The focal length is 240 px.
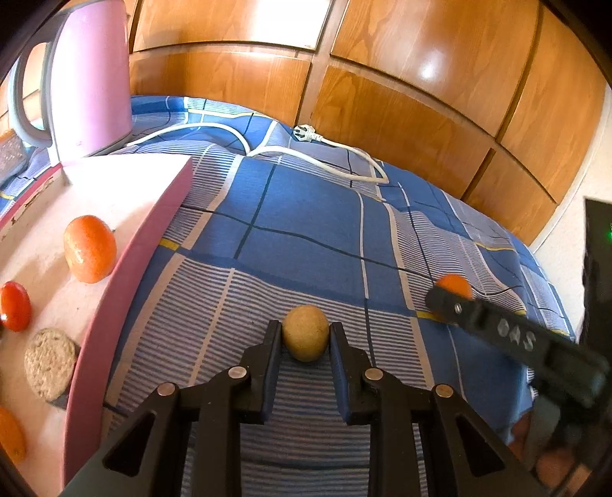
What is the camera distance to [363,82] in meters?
0.294

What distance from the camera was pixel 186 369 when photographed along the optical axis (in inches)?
3.81

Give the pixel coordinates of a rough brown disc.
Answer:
[50,363]

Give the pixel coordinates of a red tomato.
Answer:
[14,306]

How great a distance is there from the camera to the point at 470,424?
1.79 inches

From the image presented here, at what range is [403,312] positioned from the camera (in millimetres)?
165

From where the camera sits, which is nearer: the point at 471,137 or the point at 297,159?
the point at 297,159

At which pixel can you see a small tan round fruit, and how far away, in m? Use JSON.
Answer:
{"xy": [306, 338], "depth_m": 0.108}

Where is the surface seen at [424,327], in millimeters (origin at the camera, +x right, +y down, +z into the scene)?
(93, 47, 160)

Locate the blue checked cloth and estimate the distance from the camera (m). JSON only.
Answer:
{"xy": [306, 214], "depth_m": 0.208}

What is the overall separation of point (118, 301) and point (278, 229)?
0.428ft

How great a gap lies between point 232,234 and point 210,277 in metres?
0.044

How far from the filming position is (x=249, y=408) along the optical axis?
6.4 centimetres

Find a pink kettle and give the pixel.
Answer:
(92,76)

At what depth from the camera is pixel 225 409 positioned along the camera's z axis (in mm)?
57

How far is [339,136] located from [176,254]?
35.4 cm

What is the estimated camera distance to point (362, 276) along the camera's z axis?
0.585 ft

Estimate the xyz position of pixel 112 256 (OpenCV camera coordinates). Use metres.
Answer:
(-0.110, -0.005, 0.102)

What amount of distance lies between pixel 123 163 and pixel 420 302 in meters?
0.296

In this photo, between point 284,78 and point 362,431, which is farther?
point 284,78

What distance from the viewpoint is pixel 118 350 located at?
0.286 ft

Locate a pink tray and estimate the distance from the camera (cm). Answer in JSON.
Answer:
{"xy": [126, 275], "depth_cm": 9.6}
